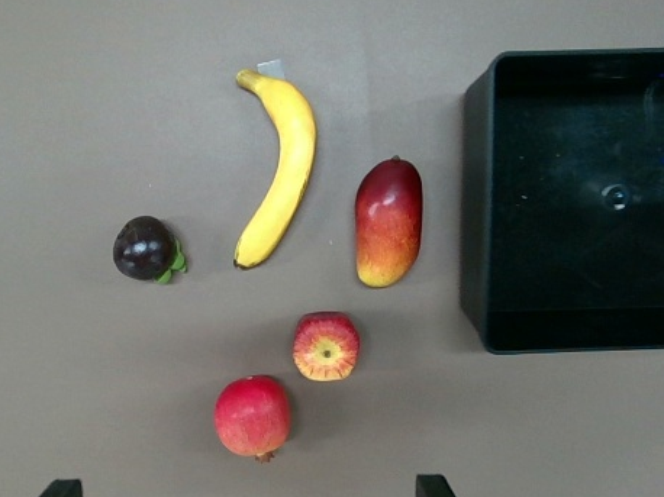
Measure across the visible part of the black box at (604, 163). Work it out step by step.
True size ≈ 23.8 cm
Endpoints: (604, 51), (604, 348)
Size in the image = 348 − 51 = 297 px
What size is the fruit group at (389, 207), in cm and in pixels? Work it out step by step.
True size ≈ 11.6 cm
Endpoints: (389, 160), (389, 284)
Size in the image = 284 − 160 = 124 px
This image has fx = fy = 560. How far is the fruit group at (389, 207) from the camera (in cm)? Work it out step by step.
Distance = focal length × true size / size in the image = 560 × 11.6 / 124 = 52.4 cm
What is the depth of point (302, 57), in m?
0.542
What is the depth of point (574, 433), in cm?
58.7
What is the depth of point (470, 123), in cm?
51.2
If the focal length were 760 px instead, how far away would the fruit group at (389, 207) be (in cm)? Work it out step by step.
Distance = focal length × true size / size in the image = 760 × 11.6 / 124 = 71.1 cm
